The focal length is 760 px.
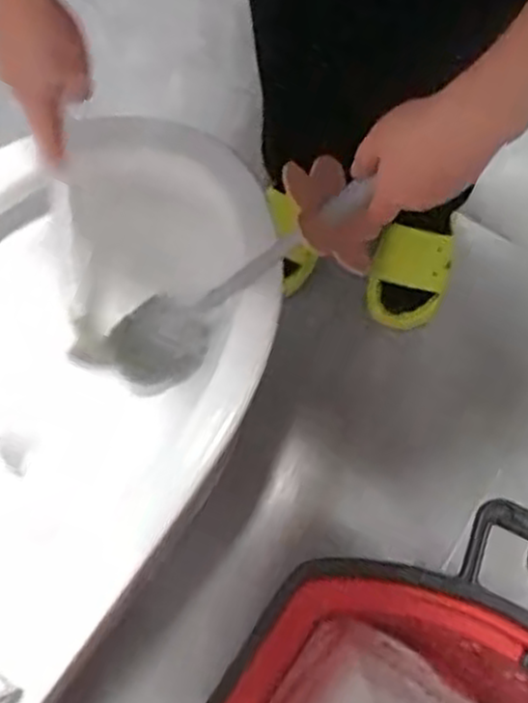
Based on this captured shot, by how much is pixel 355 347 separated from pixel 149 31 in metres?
0.596

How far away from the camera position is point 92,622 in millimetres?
606

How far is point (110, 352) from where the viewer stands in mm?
789

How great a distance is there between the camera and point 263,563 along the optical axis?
1.041 metres

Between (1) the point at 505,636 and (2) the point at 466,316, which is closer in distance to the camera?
(1) the point at 505,636

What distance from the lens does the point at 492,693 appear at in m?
0.766

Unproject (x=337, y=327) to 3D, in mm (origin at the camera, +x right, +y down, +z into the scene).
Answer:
(109, -36, 1120)

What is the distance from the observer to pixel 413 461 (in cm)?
106.5

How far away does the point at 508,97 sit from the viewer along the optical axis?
0.433 m

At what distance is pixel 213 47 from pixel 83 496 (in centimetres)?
73.8

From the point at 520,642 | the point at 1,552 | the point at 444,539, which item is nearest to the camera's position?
the point at 520,642

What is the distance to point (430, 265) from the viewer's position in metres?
1.032

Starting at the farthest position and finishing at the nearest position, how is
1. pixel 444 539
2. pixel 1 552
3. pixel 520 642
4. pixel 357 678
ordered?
pixel 444 539 > pixel 1 552 > pixel 520 642 > pixel 357 678

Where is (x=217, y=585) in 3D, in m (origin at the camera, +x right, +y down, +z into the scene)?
(-0.063, 0.320, 1.038)

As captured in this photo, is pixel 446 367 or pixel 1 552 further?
pixel 446 367

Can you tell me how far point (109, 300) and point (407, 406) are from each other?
1.569 feet

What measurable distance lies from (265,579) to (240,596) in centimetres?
4.1

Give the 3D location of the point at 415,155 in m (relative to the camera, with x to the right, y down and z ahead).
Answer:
(0.098, -0.127, 0.488)

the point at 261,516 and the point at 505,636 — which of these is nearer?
the point at 505,636

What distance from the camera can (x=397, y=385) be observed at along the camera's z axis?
109.8cm

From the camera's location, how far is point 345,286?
112.5 cm

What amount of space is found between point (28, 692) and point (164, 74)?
91.4 centimetres

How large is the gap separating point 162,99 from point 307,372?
482 millimetres
